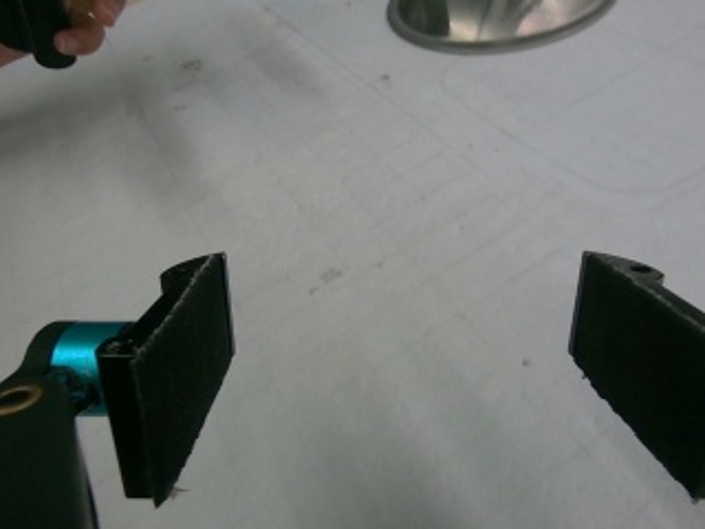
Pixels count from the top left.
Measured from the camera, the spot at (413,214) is 21 cm away.
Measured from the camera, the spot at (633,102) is 22 cm away.
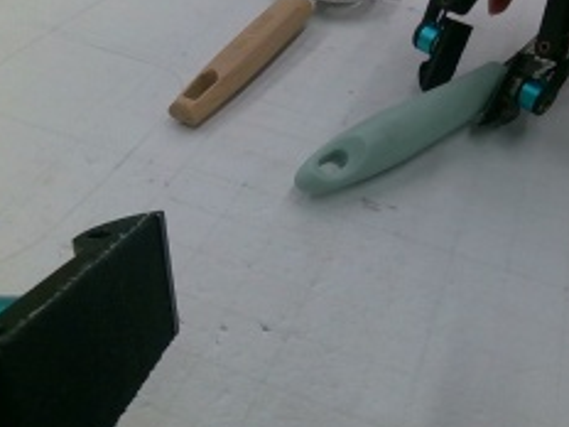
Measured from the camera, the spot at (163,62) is 31 cm away.
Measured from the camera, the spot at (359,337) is 19 cm away.
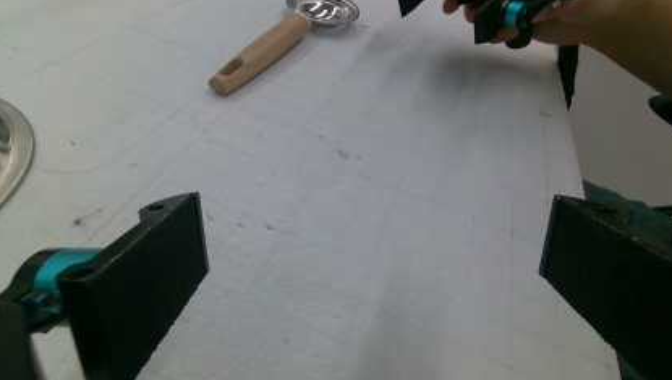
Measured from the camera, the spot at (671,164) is 138 cm away.
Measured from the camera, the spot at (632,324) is 7 cm away.
